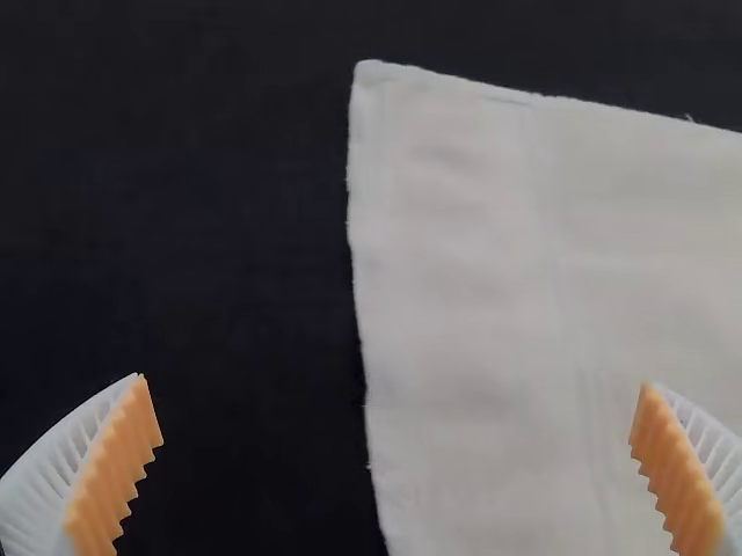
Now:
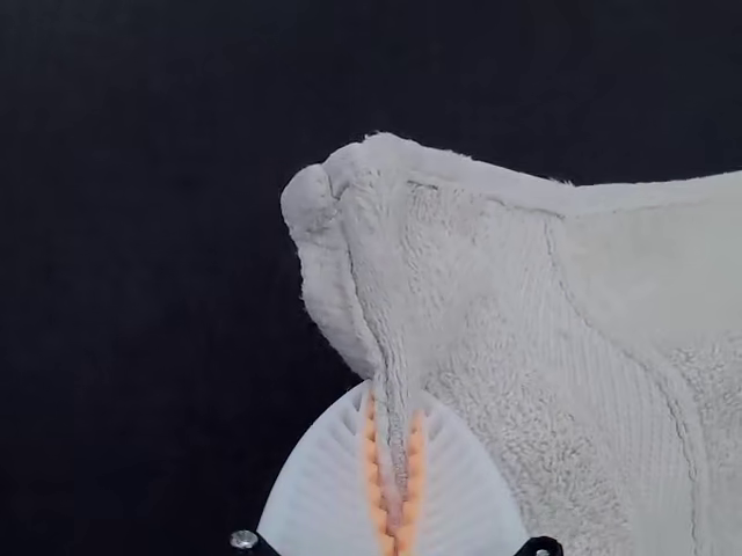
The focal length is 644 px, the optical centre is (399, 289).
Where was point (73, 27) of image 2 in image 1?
out of view
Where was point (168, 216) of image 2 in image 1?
[333, 32]
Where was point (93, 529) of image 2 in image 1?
[228, 172]
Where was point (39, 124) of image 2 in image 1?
out of view
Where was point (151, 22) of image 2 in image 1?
out of view
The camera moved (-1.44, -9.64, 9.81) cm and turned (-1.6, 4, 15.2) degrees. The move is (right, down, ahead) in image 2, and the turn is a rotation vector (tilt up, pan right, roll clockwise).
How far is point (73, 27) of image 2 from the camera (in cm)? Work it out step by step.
Same point in image 1: out of view, so can't triangulate
Depth: about 22.0 cm
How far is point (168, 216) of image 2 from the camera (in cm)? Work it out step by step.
Same point in image 1: (333, 32)
Lens distortion: too large to triangulate
Depth: about 18.6 cm
